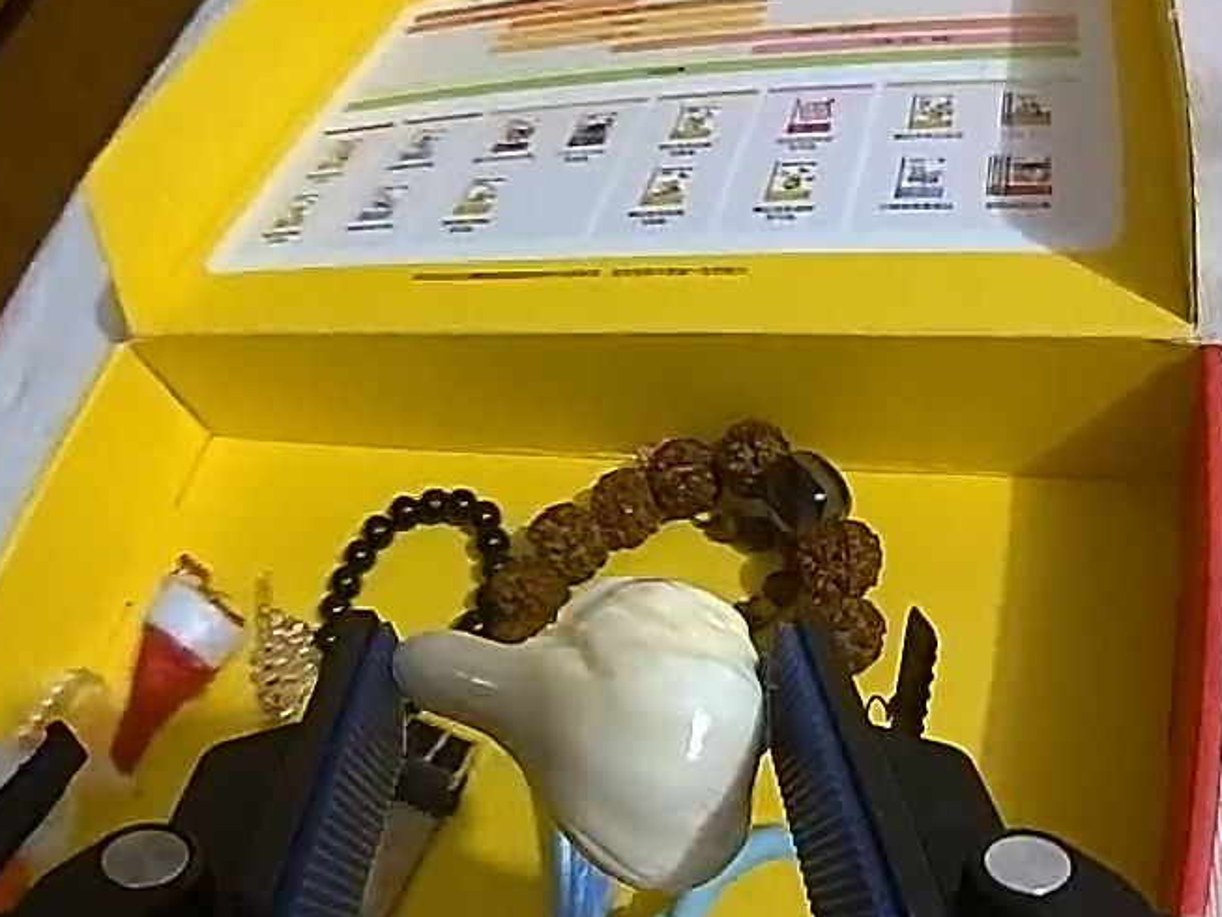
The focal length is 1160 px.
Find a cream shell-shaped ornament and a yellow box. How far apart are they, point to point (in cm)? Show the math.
Cream shell-shaped ornament: at (627, 712), depth ≈ 11.4 cm
Yellow box: at (1024, 408), depth ≈ 26.2 cm
Gap across the image ≈ 10.3 cm
Depth gap = 26.2 - 11.4 = 14.8 cm
Total distance = sqrt(gap across the image^2 + depth gap^2) = sqrt(10.3^2 + 14.8^2) = 18.0 cm
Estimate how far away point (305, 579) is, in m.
0.347
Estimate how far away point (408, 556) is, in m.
0.335
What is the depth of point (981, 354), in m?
0.255
